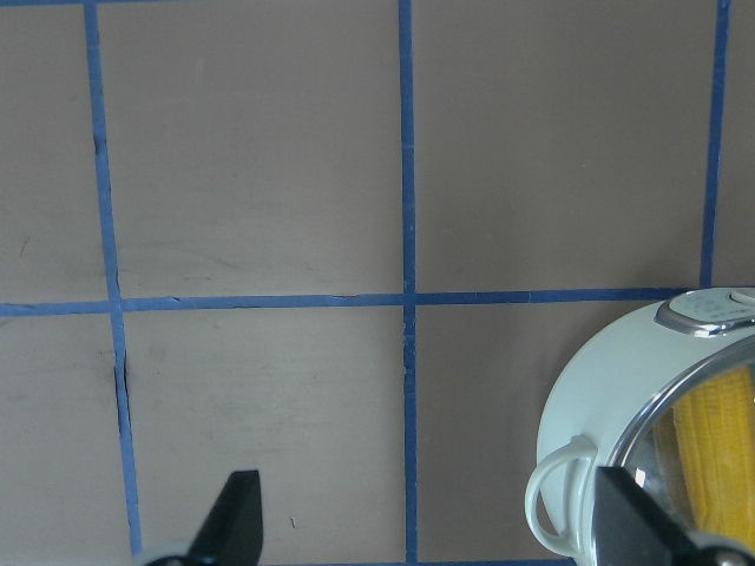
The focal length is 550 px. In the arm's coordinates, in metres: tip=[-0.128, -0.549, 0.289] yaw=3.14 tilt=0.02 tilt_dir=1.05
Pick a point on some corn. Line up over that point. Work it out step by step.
Corn: pixel (714, 418)
Spot straight below the gripper: (400, 311)
Offset right in the image ≈ 0.205 m
Offset up in the image ≈ -0.058 m
Image right, in the arm's axes = (cos(yaw), sin(yaw)) = (cos(3.14), sin(3.14)) = (-1.000, 0.002)
Image up, in the arm's axes = (-sin(yaw), cos(yaw)) = (-0.002, -1.000)
Move = offset right × image right + offset up × image up = 0.205 × (-1.000, 0.002) + (-0.058) × (-0.002, -1.000) = (-0.205, 0.058) m
New position = tip + move = (-0.128, -0.549) + (-0.205, 0.058) = (-0.333, -0.491) m
Length of the move = √((-0.205)² + 0.058²) = 0.213 m
Lined up before moving (within 0.02 m)? 0.213 ≥ 0.02, so no
